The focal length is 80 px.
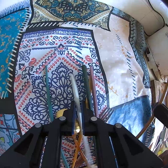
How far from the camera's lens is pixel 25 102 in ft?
0.33

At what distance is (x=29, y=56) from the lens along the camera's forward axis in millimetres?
115

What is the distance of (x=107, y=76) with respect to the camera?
0.518 ft

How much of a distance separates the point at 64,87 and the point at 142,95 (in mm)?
221

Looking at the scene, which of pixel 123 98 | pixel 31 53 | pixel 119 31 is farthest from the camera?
pixel 119 31

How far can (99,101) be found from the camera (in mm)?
142

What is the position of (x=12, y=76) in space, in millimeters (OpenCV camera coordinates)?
(-125, -13, 99)

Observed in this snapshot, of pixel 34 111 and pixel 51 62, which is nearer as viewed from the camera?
pixel 34 111

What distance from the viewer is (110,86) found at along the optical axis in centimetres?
15.6

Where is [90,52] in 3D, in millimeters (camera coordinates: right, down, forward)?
(15, -66, 160)

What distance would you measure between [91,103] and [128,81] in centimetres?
12.9

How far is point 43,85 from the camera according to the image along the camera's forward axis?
0.387 ft

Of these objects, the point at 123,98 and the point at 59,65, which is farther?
the point at 123,98

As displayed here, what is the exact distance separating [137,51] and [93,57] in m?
0.23

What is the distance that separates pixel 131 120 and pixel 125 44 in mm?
234

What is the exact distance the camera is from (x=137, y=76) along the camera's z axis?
0.649ft

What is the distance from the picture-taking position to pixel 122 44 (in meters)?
0.21
